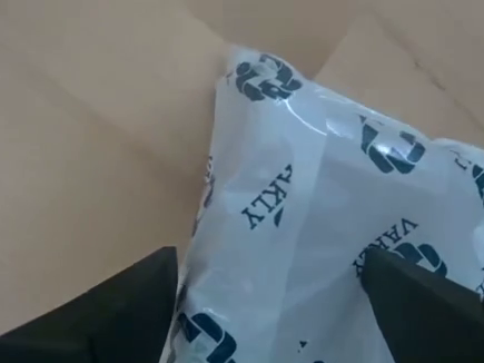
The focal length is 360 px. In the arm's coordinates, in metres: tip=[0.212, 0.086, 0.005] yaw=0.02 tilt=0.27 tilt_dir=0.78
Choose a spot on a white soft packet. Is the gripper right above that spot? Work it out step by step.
White soft packet: at (352, 223)
Going straight down, the gripper lands at: (274, 262)
Error right in the image: about 0.016 m
Error up in the image: about 0.015 m
Image right, in the arm's axes = (cos(yaw), sin(yaw)) = (cos(0.02), sin(0.02)) = (1.000, 0.020)
Image up, in the arm's axes = (-sin(yaw), cos(yaw)) = (-0.020, 1.000)
Move = error right * image right + error up * image up = 0.016 * (1.000, 0.020) + 0.015 * (-0.020, 1.000) = (0.016, 0.015) m
New position = tip + move = (0.212, 0.086) + (0.016, 0.015) = (0.228, 0.101) m
Length of the move = sqrt(0.016^2 + 0.015^2) = 0.022 m
Lined up (within 0.02 m)? 0.022 >= 0.02, so no
